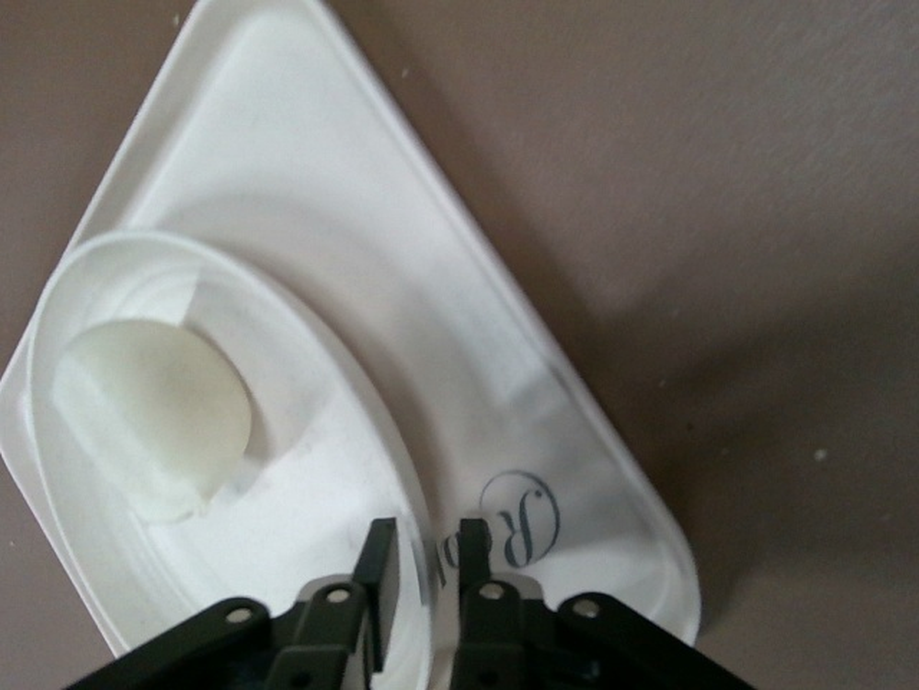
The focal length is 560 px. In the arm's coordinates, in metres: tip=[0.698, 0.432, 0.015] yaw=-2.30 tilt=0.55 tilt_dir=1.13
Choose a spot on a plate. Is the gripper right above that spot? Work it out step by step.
Plate: pixel (326, 467)
Going straight down, the gripper lands at: (427, 548)
Gap right in the picture: about -0.036 m
Gap up in the picture: about 0.018 m
Picture right, in the arm's axes = (cos(yaw), sin(yaw)) = (cos(-2.30), sin(-2.30)) = (-0.666, -0.746)
Picture up, in the arm's axes = (-sin(yaw), cos(yaw)) = (0.746, -0.666)
Move = gap right * picture right + gap up * picture up = -0.036 * (-0.666, -0.746) + 0.018 * (0.746, -0.666) = (0.037, 0.015) m
Goal = tip + move = (0.698, 0.432) + (0.037, 0.015) = (0.735, 0.447) m
Distance to move = sqrt(0.037^2 + 0.015^2) = 0.040 m
Lined up (within 0.02 m)? 0.040 >= 0.02, so no
